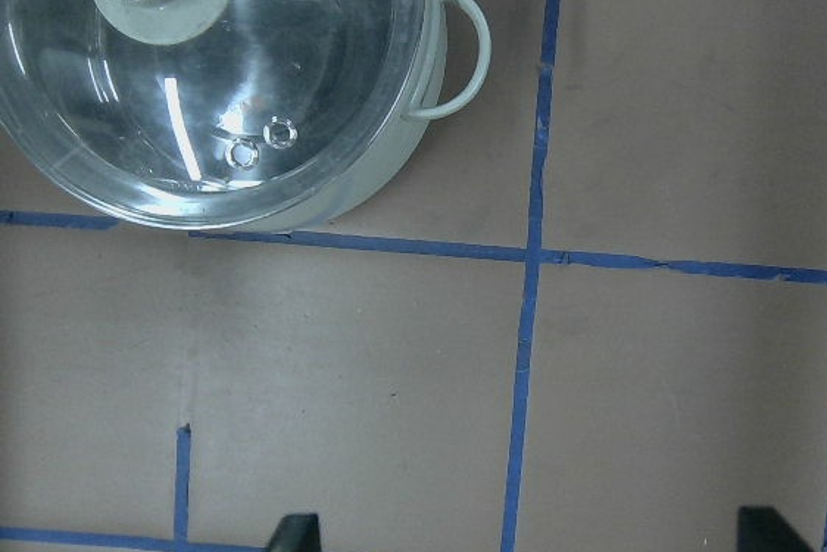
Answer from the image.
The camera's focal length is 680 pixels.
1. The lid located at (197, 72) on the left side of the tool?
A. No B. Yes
B. Yes
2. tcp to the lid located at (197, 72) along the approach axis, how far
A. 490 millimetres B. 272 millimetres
B. 272 millimetres
